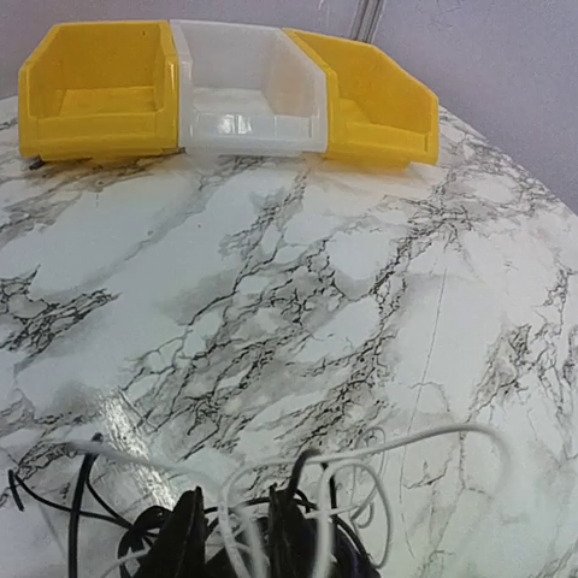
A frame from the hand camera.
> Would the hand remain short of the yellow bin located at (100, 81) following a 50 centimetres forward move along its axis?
Nope
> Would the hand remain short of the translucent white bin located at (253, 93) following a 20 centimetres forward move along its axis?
Yep
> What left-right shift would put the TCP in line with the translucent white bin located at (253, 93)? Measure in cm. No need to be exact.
Right by 2 centimetres
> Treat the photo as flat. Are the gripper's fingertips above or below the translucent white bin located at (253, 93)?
Below
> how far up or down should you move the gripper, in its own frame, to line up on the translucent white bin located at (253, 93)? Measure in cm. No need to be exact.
Up by 12 centimetres
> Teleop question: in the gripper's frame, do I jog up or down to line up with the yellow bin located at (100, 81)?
Up
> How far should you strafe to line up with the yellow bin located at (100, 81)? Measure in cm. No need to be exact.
Left by 14 centimetres
